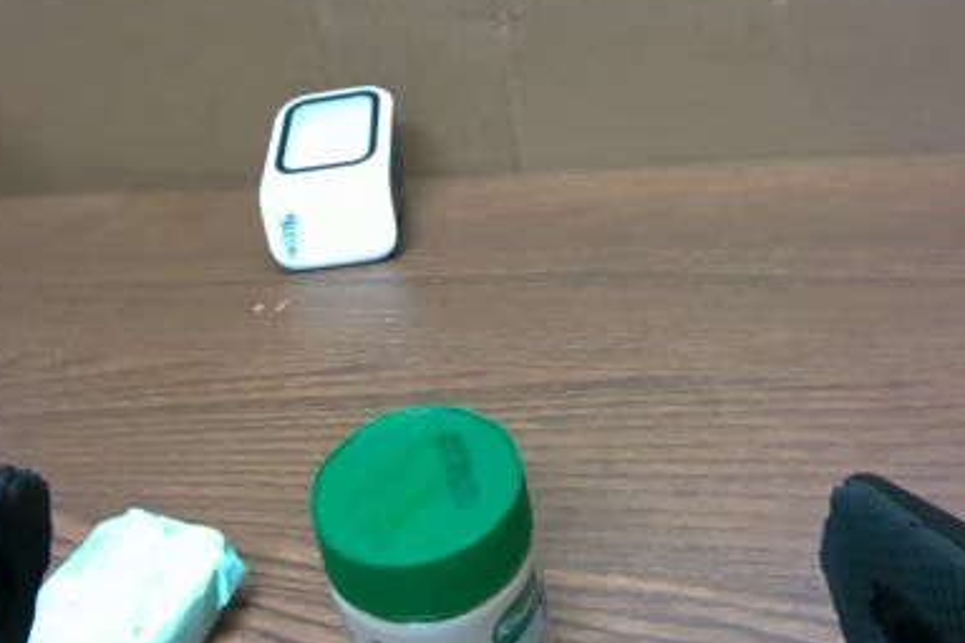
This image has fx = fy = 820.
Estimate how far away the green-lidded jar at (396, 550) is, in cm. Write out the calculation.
Real size: about 6.1 cm
Edge pixels: (323, 561), (533, 531)
Size in pixels = sqrt((533 - 323)^2 + (561 - 531)^2) = 212 px
Depth = focal length * real size / size in pixels = 820 * 6.1 / 212 = 23.6 cm
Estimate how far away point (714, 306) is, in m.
0.44
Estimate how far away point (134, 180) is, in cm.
78.7
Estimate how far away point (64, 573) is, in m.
0.31
